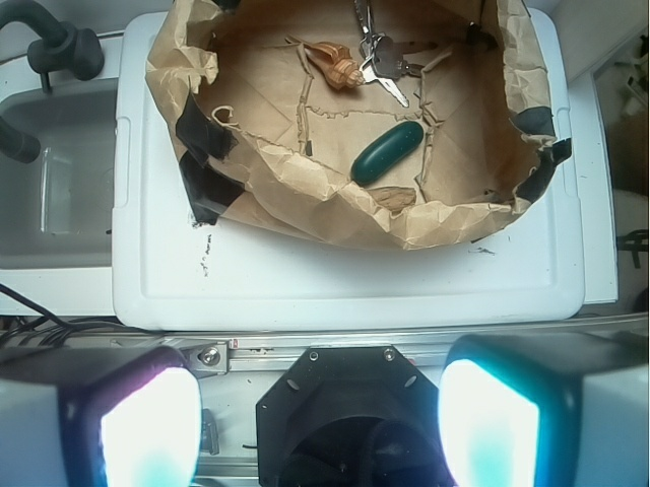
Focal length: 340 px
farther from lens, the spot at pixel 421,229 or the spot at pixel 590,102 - the spot at pixel 590,102
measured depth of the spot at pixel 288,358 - 11.1 in
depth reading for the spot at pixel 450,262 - 11.3 in
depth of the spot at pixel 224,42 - 11.8 in
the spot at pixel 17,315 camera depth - 11.5 in
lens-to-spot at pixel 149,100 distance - 11.9 in
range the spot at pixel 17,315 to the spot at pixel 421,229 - 14.2 in
